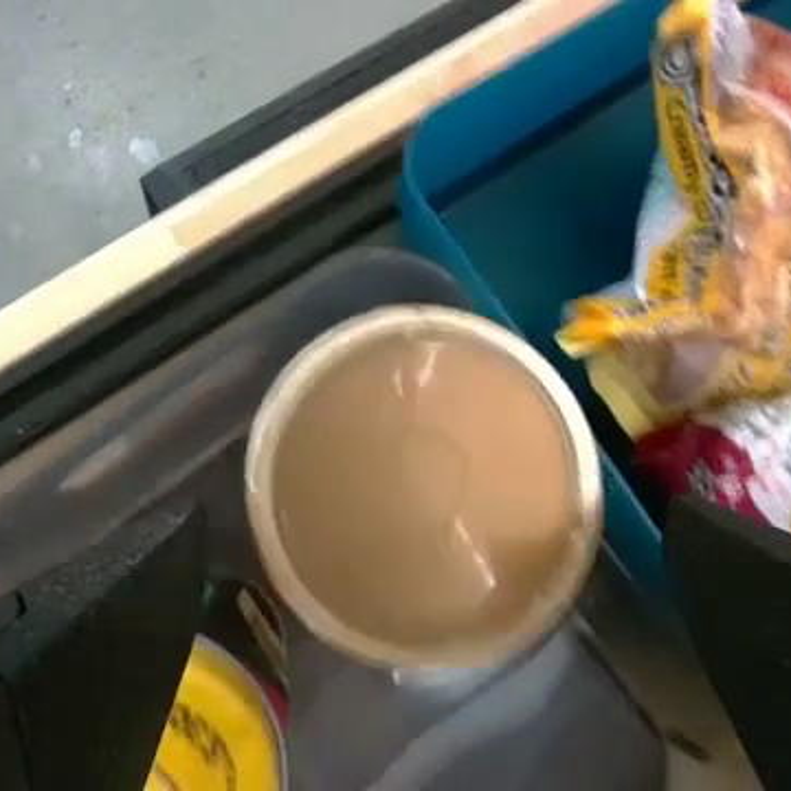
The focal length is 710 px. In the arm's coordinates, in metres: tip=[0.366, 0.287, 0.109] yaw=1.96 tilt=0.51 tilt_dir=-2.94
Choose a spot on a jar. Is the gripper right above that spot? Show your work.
Jar: pixel (420, 488)
Where the gripper would land: (434, 526)
Gap right in the picture: about -0.002 m
Gap up in the picture: about 0.006 m
Picture right, in the arm's axes = (cos(yaw), sin(yaw)) = (cos(1.96), sin(1.96)) = (-0.379, 0.925)
Picture up, in the arm's axes = (-sin(yaw), cos(yaw)) = (-0.925, -0.379)
Move = gap right * picture right + gap up * picture up = -0.002 * (-0.379, 0.925) + 0.006 * (-0.925, -0.379) = (-0.005, -0.004) m
Target = tip + move = (0.366, 0.287) + (-0.005, -0.004) = (0.361, 0.283) m
Distance to move = sqrt((-0.005)^2 + (-0.004)^2) = 0.006 m
Lined up (within 0.02 m)? 0.006 < 0.02, so yes
